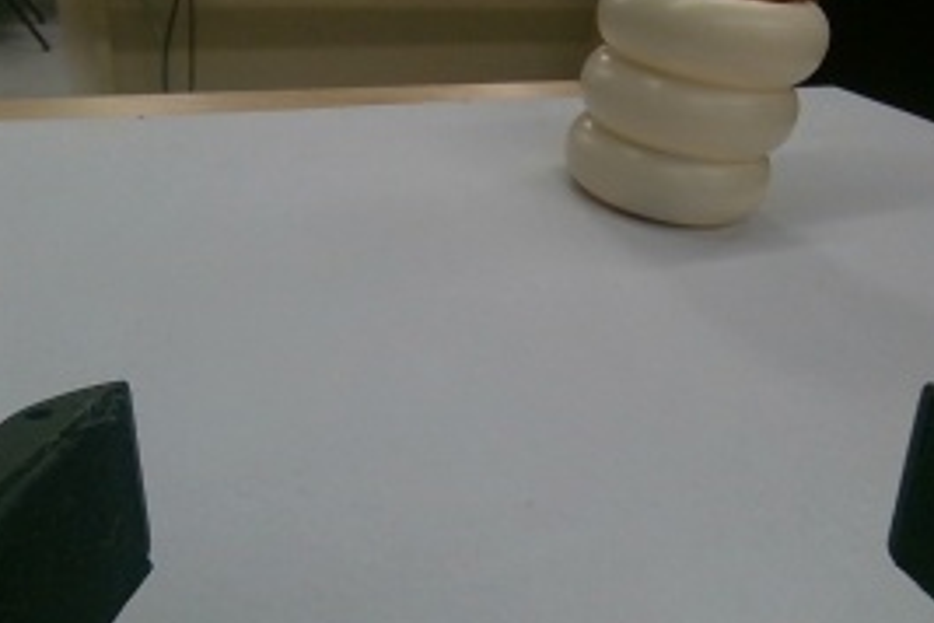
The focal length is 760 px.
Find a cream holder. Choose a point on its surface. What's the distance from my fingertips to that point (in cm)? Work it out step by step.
Where the fingertips would meet: at (505, 409), depth ≈ 11.2 cm
Cream holder: at (708, 54), depth ≈ 32.1 cm
Ahead = object depth − fingertip depth = 32.1 − 11.2 = 20.9 cm
Right of the fingertips ≈ 10.5 cm
Down from the fingertips ≈ -14.7 cm
Total distance = √(ahead² + right² + down²) = √(20.9² + 10.5² + (-14.7)²) = 27.6 cm
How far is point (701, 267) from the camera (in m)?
0.34
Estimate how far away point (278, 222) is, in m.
0.32
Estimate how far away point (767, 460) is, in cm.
23.1
